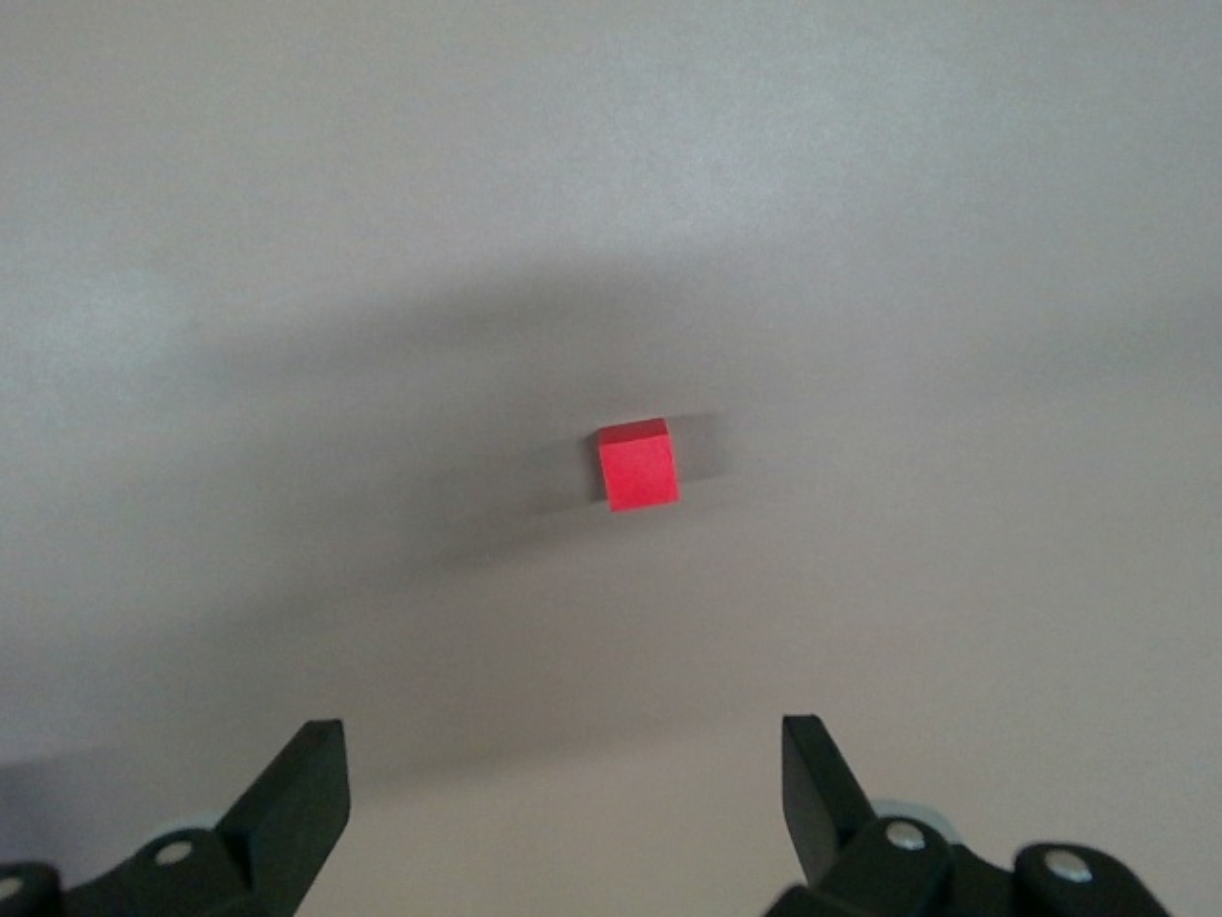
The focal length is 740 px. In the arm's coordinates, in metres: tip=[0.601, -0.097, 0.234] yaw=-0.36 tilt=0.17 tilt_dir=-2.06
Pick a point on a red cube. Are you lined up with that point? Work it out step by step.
Red cube: pixel (634, 449)
Spot straight below the gripper: (598, 464)
Offset right in the image ~ 0.017 m
Offset up in the image ~ 0.008 m
Image right, in the arm's axes = (cos(yaw), sin(yaw)) = (cos(-0.36), sin(-0.36)) = (0.936, -0.352)
Image up, in the arm's axes = (-sin(yaw), cos(yaw)) = (0.352, 0.936)
Move = offset right * image right + offset up * image up = 0.017 * (0.936, -0.352) + 0.008 * (0.352, 0.936) = (0.019, 0.002) m
Target = tip + move = (0.601, -0.097) + (0.019, 0.002) = (0.620, -0.095) m
Distance to move = sqrt(0.019**2 + 0.002**2) = 0.019 m
Lined up (within 0.02 m)? 0.019 < 0.02, so yes
